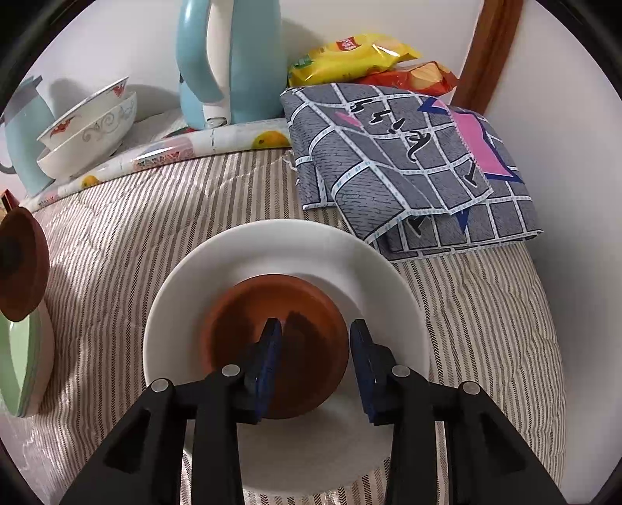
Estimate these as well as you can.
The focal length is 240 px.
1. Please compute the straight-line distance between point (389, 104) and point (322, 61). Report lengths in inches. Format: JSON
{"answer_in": 5.1}
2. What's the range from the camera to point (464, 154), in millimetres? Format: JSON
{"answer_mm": 189}
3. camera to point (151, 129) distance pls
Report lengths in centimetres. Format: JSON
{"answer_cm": 26.5}
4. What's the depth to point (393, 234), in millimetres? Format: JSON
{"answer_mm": 174}
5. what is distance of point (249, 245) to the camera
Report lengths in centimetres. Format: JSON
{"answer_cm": 11.3}
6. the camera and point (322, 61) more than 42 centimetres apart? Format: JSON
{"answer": false}
